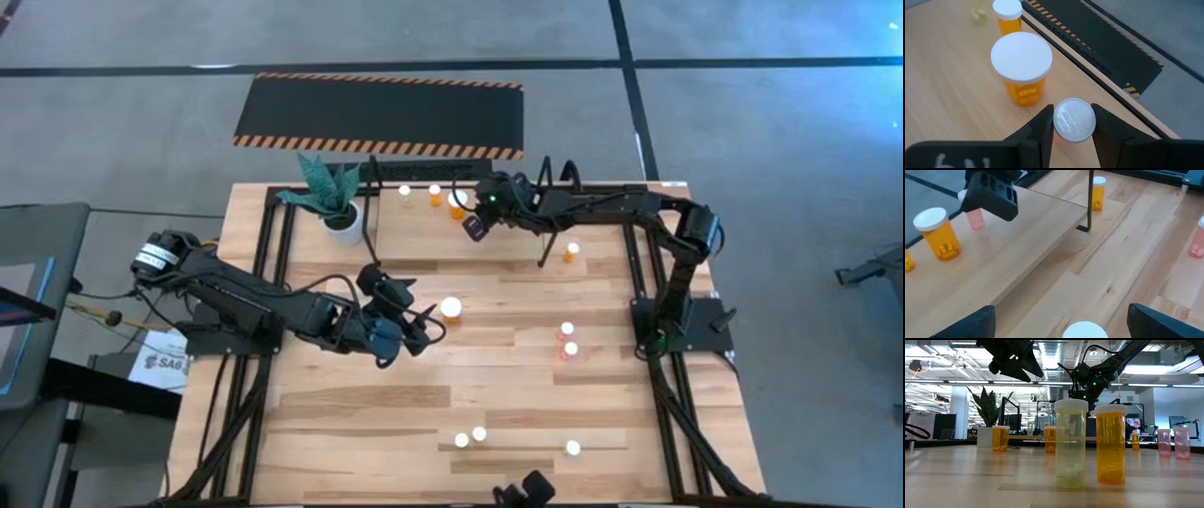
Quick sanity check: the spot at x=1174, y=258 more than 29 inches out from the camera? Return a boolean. false
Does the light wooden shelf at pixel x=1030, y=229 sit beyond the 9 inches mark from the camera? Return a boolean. true
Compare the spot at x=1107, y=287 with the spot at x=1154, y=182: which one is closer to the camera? the spot at x=1107, y=287
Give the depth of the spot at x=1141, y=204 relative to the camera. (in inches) 19.7 inches
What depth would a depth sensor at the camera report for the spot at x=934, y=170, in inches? 112.1 inches
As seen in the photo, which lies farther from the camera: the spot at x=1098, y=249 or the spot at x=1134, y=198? the spot at x=1134, y=198
